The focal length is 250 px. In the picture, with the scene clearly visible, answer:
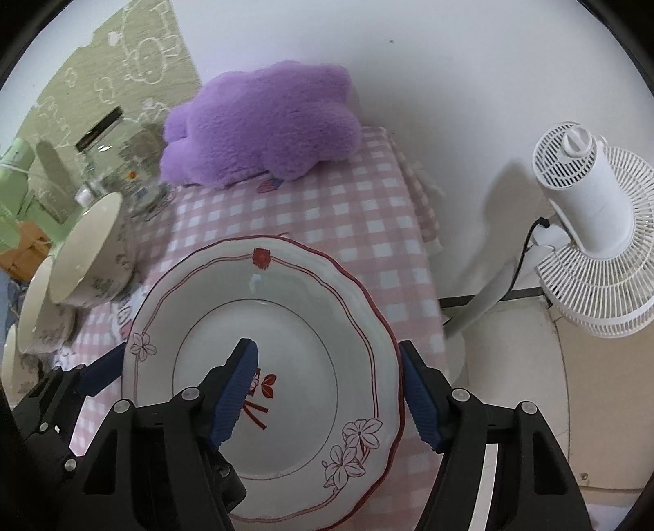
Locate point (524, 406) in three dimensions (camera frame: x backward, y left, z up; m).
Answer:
(-0.061, -0.072, -0.046)

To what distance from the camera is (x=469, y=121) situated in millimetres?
255

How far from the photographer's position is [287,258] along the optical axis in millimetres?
136

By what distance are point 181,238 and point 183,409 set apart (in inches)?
7.86

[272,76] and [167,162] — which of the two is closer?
[272,76]

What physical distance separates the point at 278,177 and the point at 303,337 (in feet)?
0.528

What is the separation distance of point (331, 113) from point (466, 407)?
0.232 meters

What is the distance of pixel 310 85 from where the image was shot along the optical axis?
0.581ft

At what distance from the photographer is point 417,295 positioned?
158 millimetres

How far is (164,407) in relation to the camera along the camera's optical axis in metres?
0.065

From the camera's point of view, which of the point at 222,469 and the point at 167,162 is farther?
the point at 167,162

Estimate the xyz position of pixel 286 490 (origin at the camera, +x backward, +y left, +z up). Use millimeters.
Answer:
(-99, 21, -114)

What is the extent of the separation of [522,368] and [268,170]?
1042 mm

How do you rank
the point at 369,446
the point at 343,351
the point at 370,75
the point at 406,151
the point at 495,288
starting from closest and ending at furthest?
1. the point at 369,446
2. the point at 343,351
3. the point at 370,75
4. the point at 406,151
5. the point at 495,288

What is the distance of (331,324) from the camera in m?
0.127

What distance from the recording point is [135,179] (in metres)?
0.215

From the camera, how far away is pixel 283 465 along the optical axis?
11.3 cm

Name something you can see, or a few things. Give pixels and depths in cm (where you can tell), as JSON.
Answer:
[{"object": "floral bowl", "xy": [90, 253]}, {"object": "white plate", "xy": [286, 293], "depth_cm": 14.2}, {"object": "white fan", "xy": [592, 229]}]
